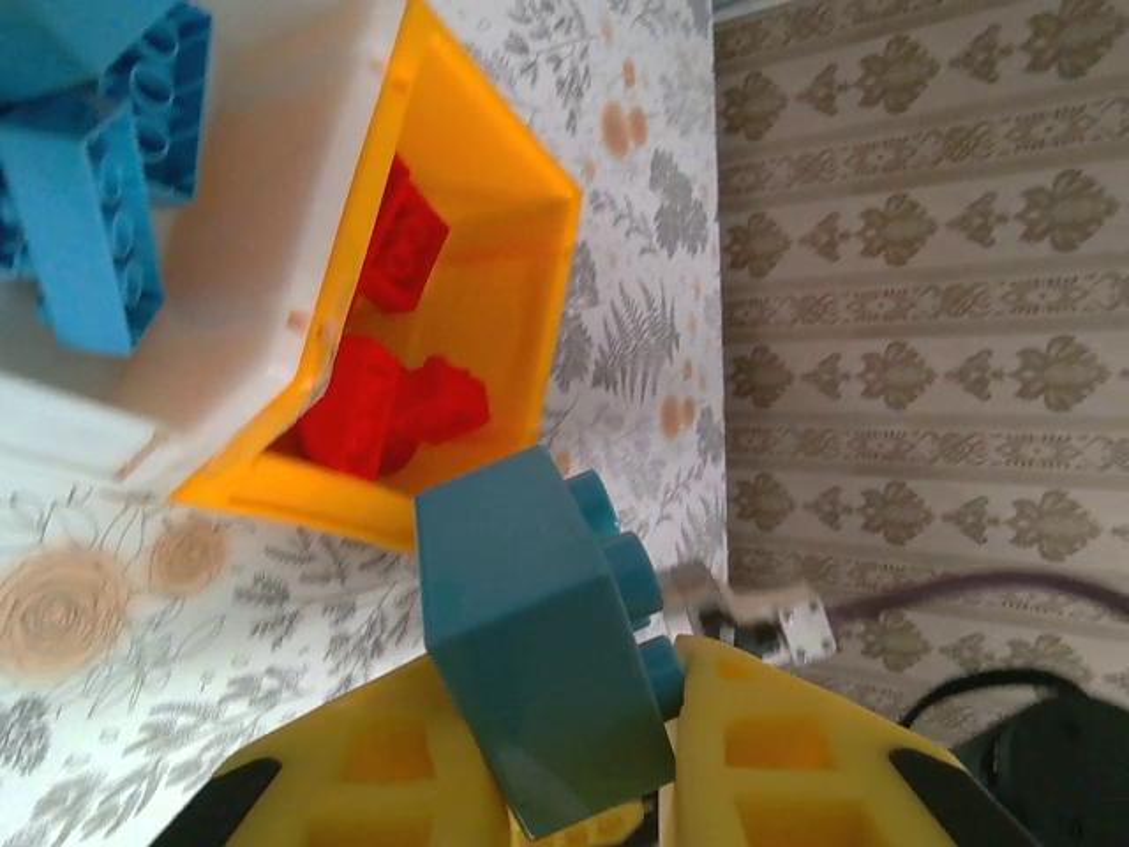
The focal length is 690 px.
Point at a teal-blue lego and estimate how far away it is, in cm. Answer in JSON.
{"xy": [535, 581], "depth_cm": 6.6}
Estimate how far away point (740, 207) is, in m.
0.73
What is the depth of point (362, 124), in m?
0.21
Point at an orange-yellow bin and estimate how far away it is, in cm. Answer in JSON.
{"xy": [487, 316], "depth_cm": 31.5}
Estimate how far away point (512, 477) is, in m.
0.09
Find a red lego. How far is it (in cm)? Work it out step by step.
Position in the image: (410, 233)
Opposite edges: (387, 311), (421, 196)
Span in the image = √((421 − 387)² + (311 − 196)²) = 120 px
Real span ≈ 5.4 cm
Depth = focal length × real span / span in the image = 690 × 5.4 / 120 = 31.1 cm
